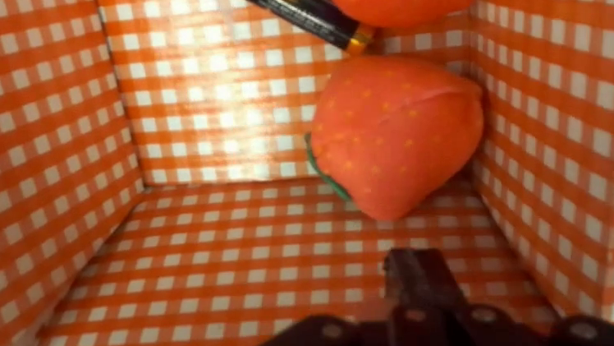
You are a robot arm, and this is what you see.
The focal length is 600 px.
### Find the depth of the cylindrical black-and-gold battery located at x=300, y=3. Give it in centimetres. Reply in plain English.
The estimated depth of the cylindrical black-and-gold battery located at x=300, y=3 from the camera is 20.9 cm.

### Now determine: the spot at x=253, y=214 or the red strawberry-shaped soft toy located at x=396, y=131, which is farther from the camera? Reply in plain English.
Out of the spot at x=253, y=214 and the red strawberry-shaped soft toy located at x=396, y=131, the one further from the camera is the spot at x=253, y=214.

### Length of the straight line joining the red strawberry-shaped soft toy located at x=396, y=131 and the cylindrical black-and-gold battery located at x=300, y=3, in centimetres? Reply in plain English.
Straight-line distance, the red strawberry-shaped soft toy located at x=396, y=131 to the cylindrical black-and-gold battery located at x=300, y=3: 5.6 cm.

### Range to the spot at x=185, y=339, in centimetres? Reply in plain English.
Looking through the camera, the spot at x=185, y=339 is about 18.2 cm away.

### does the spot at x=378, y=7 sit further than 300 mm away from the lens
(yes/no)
no

